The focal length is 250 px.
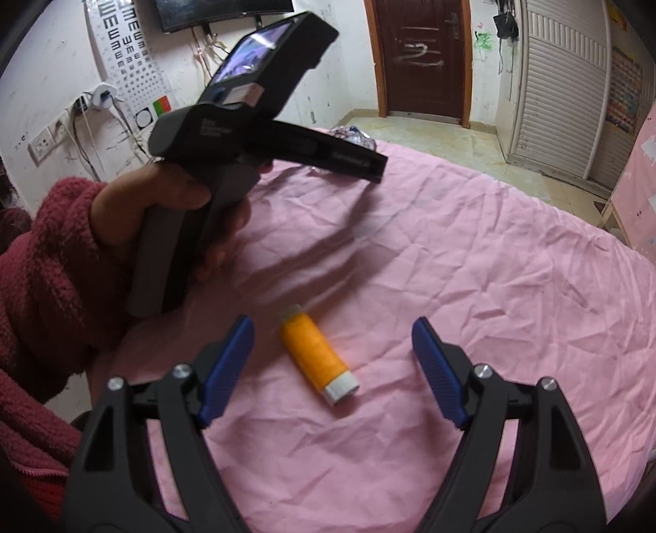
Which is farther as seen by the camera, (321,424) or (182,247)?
(182,247)

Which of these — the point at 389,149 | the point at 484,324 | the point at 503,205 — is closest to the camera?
the point at 484,324

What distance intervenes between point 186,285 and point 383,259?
0.149m

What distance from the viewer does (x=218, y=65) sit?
857 mm

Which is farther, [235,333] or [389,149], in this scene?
[389,149]

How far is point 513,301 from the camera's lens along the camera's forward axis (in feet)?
0.415

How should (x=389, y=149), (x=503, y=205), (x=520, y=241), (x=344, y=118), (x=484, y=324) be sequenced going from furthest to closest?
1. (x=344, y=118)
2. (x=389, y=149)
3. (x=503, y=205)
4. (x=520, y=241)
5. (x=484, y=324)

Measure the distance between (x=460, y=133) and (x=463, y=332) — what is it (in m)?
2.371

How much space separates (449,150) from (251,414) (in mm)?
2050

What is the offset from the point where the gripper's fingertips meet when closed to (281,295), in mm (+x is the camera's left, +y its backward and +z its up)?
(34, -29, 13)

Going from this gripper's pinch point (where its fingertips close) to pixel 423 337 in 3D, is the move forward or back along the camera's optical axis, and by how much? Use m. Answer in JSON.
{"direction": "back", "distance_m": 0.025}

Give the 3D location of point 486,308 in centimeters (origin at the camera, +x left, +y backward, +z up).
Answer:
(-9.1, -12.8, -3.0)

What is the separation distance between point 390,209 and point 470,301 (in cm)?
9.5

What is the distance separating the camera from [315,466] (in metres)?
0.089

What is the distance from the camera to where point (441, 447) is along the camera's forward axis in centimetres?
8.5

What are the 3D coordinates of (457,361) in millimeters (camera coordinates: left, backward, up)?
(-47, -82, -39)

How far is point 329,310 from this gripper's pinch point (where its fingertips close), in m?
0.018

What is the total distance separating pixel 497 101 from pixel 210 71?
2.278 meters

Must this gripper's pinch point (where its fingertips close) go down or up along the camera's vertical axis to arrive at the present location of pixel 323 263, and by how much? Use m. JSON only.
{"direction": "up", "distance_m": 0.033}

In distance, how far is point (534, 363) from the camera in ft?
0.325

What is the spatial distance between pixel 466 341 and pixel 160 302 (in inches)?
7.54

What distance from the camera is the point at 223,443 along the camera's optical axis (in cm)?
9.9

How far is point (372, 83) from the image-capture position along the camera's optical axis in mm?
2038

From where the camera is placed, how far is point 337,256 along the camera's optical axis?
0.173 meters

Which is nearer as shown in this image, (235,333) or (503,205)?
(235,333)

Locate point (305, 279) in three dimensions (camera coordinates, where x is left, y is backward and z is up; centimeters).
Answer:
(1.8, -16.4, -1.4)

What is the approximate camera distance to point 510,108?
1.275 metres
